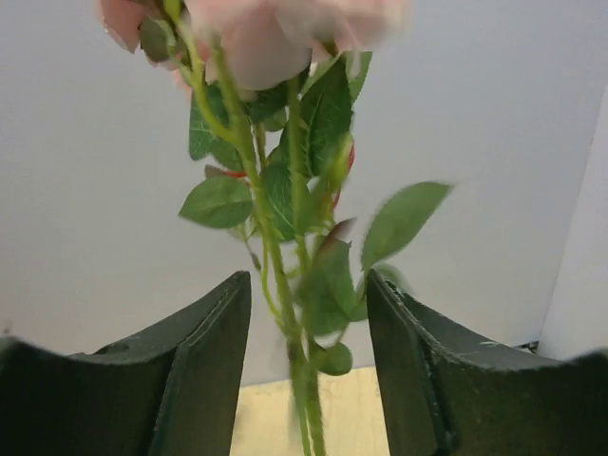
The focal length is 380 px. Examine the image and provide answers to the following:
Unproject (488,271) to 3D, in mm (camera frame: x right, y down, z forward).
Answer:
(268, 56, 563)

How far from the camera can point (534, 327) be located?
628 mm

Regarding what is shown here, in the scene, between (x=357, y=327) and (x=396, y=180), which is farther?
(x=357, y=327)

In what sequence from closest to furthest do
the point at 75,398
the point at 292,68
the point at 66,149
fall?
the point at 75,398 → the point at 292,68 → the point at 66,149

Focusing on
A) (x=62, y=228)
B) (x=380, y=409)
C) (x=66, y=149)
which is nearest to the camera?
(x=66, y=149)

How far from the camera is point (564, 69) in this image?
1.434ft

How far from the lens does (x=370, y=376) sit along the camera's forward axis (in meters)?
0.60

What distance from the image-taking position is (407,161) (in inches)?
18.45

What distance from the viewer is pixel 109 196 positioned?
44.1 centimetres

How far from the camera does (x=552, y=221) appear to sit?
0.54 metres

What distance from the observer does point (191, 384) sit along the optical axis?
0.08m

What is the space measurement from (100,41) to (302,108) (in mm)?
347

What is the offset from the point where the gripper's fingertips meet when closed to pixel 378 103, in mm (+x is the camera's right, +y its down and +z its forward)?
(79, -170, 283)

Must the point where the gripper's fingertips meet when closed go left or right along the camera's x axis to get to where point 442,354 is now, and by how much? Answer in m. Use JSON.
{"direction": "right", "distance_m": 0.025}

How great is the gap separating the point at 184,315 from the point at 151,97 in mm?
373

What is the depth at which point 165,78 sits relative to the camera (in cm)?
39.2

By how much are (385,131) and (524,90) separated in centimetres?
17.5

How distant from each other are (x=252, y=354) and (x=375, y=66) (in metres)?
0.44

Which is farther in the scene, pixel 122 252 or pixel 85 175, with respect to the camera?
pixel 122 252

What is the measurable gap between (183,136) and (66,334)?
1.098 ft

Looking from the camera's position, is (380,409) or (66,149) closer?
(66,149)

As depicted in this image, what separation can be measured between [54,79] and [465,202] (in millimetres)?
504

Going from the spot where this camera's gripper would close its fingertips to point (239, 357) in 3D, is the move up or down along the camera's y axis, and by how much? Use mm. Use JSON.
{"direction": "down", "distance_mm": 24}

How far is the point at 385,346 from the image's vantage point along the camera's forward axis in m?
0.11

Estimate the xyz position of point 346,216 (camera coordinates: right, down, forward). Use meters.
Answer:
(0.045, -0.023, 0.492)

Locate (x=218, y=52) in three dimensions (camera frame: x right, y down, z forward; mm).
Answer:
(-30, -59, 120)

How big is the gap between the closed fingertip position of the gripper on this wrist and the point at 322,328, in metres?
0.03
